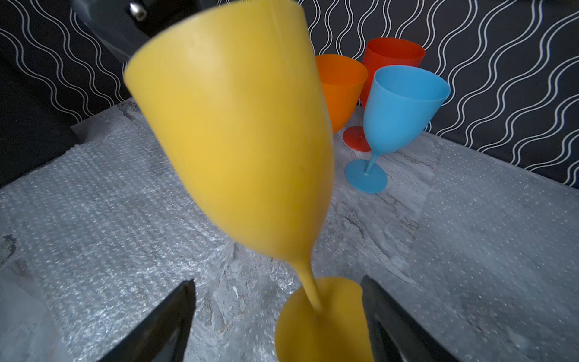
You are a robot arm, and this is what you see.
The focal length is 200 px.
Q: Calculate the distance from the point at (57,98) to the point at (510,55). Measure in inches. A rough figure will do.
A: 36 inches
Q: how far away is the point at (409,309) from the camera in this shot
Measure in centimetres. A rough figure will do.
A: 25 centimetres
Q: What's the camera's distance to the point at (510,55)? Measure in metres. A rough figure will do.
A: 0.34 metres
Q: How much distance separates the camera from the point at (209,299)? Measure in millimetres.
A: 253 millimetres
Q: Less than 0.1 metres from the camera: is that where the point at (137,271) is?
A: no
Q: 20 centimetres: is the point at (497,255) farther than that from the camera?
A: yes
